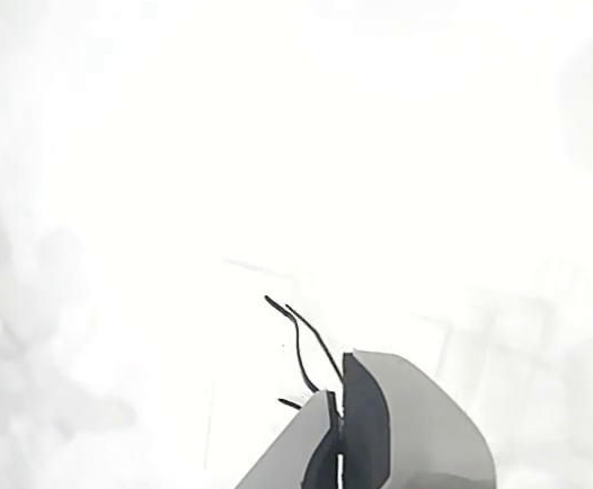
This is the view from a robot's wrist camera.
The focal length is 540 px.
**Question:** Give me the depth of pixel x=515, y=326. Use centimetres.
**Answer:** 18.8 centimetres

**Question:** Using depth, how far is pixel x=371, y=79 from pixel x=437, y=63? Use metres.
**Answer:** 0.027 metres

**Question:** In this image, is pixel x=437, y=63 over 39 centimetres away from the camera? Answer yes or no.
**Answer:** no

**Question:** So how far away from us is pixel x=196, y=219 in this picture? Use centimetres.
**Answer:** 27.8 centimetres

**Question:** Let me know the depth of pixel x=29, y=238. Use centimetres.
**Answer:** 36.2 centimetres

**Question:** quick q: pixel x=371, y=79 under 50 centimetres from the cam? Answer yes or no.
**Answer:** yes

